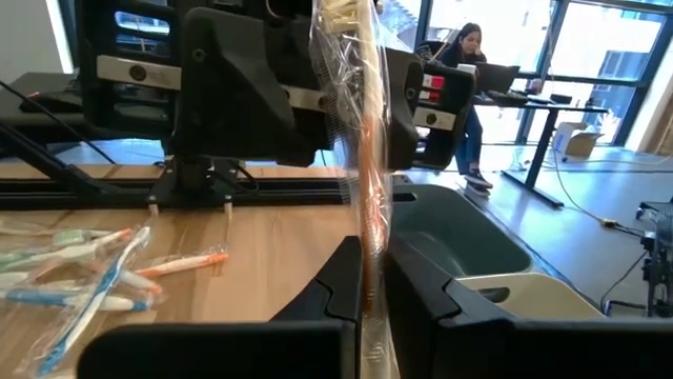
Prompt: Guess how far the surface at column 22, row 142 is from the lens. Give it in cm.
Response: 44.9

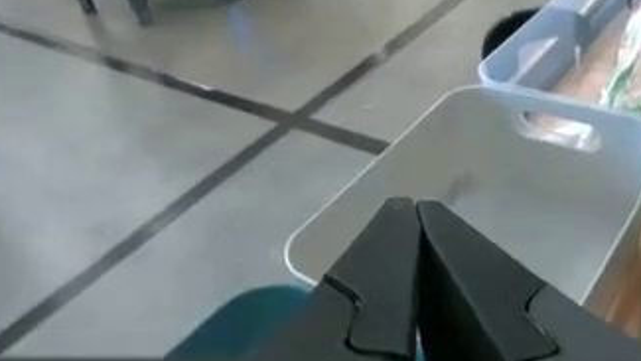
Prompt: Guess how far the surface at column 139, row 200 is from the lens. Give it in cm.
Response: 212.2

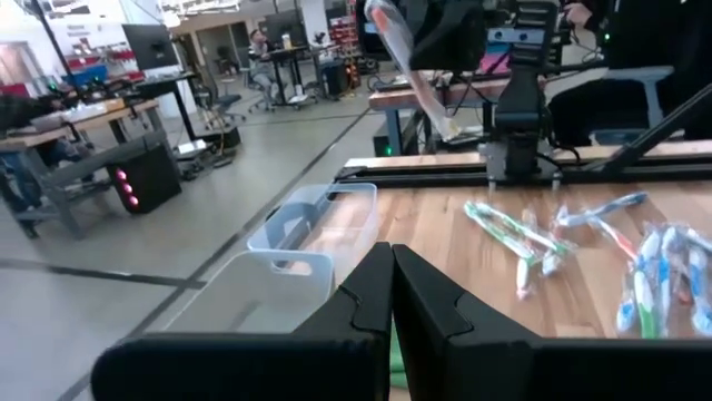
Prompt: Guess how far the surface at column 474, row 167 is from the lens. Give it in cm.
Response: 75.1

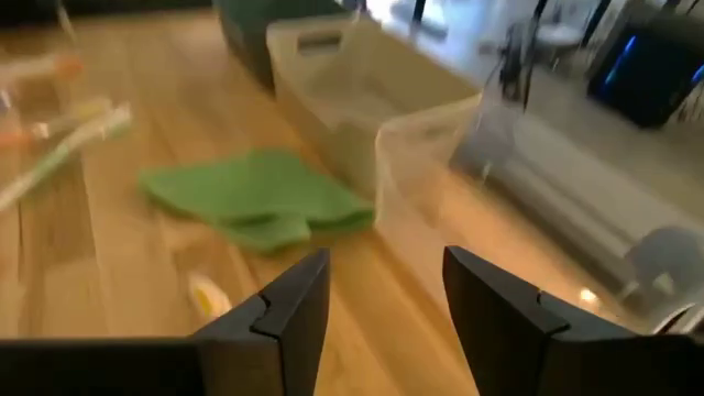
Prompt: Guess how far the surface at column 616, row 87 is from the lens. Give it in cm.
Response: 232.2

